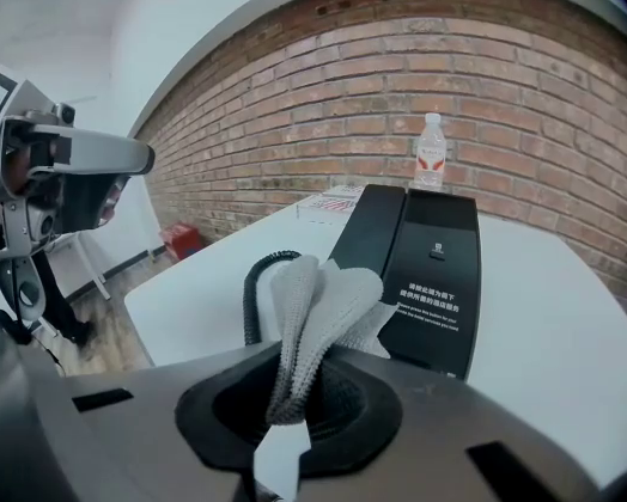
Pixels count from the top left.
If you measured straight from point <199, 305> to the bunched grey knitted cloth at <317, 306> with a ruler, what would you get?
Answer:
around 160 mm
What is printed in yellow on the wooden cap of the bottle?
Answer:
The bottle's cap is not wooden; it is a plain white cap.
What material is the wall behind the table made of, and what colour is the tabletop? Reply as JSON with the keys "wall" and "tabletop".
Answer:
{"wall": "brick", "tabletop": "white"}
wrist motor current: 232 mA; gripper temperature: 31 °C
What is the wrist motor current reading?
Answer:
232 mA
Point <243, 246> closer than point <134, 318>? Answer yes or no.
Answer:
no
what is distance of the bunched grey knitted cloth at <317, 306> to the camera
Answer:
around 106 mm
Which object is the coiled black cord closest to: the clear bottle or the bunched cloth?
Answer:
The bunched cloth
